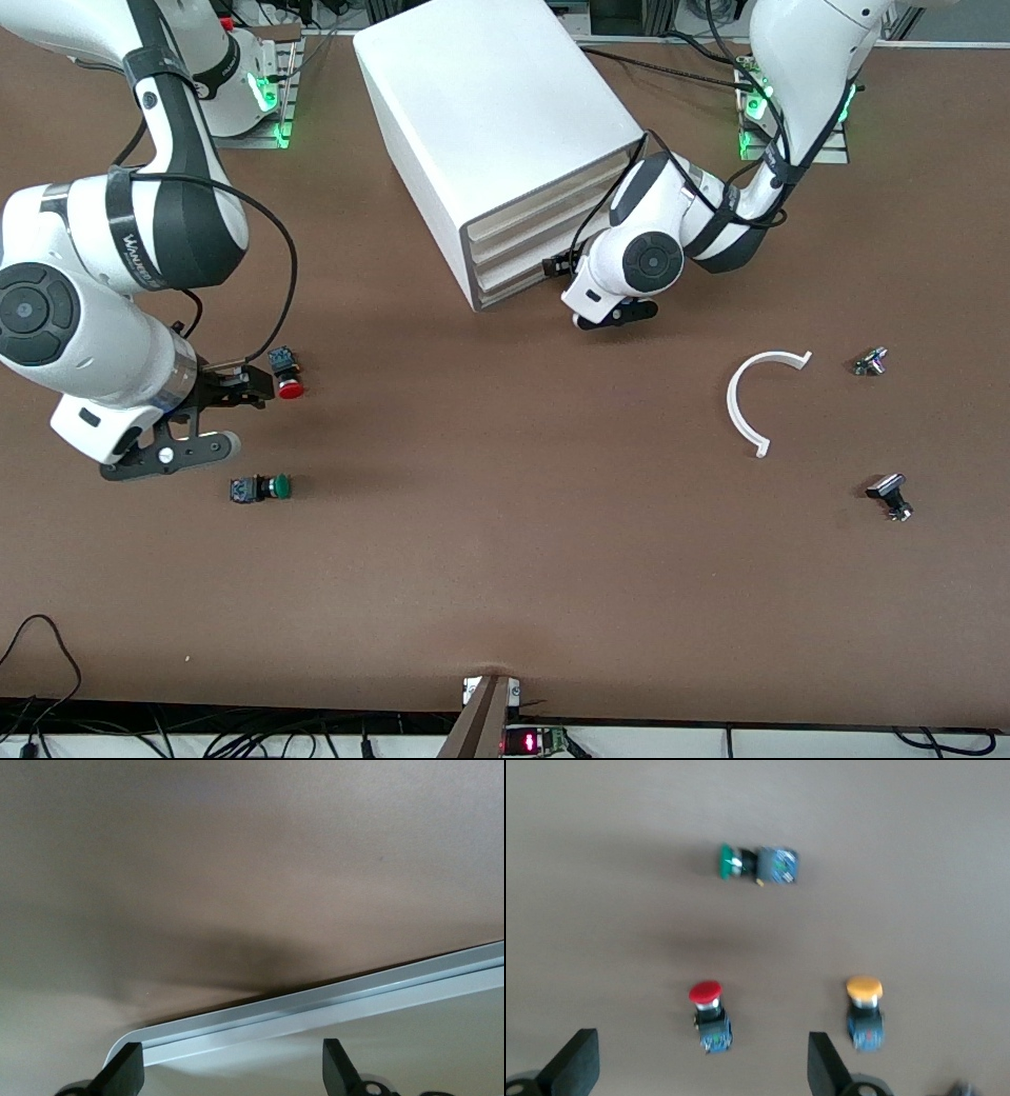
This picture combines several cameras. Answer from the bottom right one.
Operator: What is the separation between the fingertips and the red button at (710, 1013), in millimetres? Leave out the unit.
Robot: 249
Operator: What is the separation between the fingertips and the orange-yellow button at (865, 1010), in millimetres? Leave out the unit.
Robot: 309
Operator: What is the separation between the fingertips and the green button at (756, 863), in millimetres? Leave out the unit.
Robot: 236
